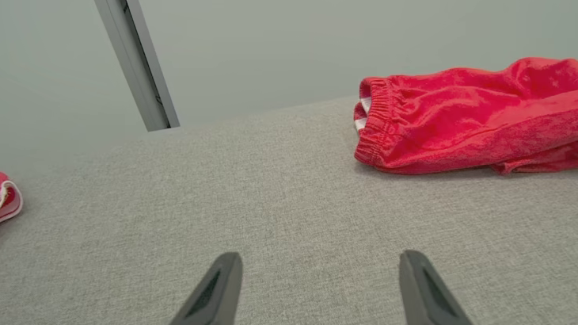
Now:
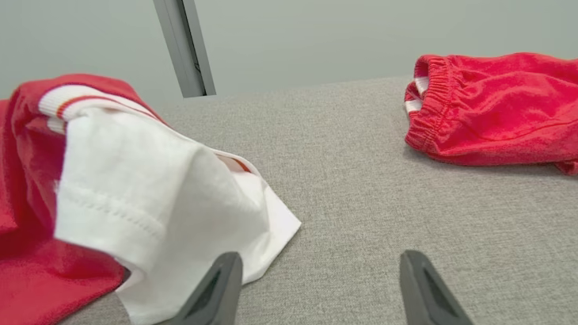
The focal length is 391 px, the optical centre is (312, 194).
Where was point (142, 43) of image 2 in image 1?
[103, 81]
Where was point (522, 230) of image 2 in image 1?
[463, 227]
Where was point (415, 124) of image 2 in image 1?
[361, 141]
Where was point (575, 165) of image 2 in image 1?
[506, 165]
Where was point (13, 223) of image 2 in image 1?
moved
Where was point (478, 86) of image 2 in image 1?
[416, 102]
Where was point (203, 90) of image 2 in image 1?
[166, 123]
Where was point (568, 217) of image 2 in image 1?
[502, 212]
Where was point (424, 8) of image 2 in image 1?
[373, 30]
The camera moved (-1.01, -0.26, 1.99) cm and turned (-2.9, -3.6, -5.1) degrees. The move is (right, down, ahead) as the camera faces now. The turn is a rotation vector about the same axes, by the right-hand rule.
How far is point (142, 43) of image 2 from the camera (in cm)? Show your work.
Match in image 1: (103, 81)
Lens distortion: small
With the camera's turn undone = (103, 81) rotated by (2.9, 3.6, 5.1) degrees = (142, 46)
Disparity in y = 46 - 43 = 3 px, too small to triangulate
Depth by eye ≈ 66.9 cm
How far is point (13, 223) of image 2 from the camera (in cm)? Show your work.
Match in image 1: it moved, so can't triangulate
Depth by eye ≈ 19.3 cm
